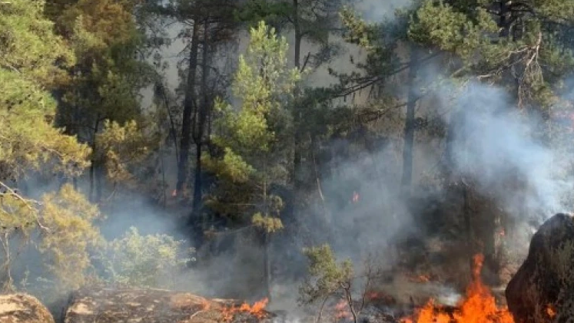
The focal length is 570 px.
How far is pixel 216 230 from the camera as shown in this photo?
84.1 feet

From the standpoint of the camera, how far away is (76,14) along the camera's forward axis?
20418mm

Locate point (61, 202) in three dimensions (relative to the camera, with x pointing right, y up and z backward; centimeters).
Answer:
(-621, -113, -1597)

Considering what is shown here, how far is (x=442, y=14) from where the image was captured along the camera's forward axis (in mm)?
15243

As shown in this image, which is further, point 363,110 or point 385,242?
point 385,242

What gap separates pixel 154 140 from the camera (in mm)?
22641

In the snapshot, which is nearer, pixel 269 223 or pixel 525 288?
pixel 525 288

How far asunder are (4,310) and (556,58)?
1456cm

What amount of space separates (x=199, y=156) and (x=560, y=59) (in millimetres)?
16932

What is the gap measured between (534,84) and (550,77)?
2.29 m

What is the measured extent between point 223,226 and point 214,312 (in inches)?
533

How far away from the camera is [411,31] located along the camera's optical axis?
15518 millimetres

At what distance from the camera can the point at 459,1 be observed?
16575 mm

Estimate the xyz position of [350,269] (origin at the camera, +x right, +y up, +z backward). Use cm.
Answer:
(154, -260, -1397)

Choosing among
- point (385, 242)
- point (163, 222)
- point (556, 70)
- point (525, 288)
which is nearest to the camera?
point (525, 288)

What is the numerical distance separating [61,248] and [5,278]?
273 centimetres

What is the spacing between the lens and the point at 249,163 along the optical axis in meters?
19.5

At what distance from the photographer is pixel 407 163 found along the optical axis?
77.2 feet

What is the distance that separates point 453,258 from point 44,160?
14515 mm

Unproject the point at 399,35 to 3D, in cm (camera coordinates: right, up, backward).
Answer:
(342, 384, -1727)

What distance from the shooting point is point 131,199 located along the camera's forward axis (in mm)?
29293

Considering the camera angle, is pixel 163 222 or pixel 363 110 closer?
pixel 363 110

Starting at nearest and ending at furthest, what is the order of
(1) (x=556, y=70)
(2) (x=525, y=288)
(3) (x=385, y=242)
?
(2) (x=525, y=288) → (1) (x=556, y=70) → (3) (x=385, y=242)
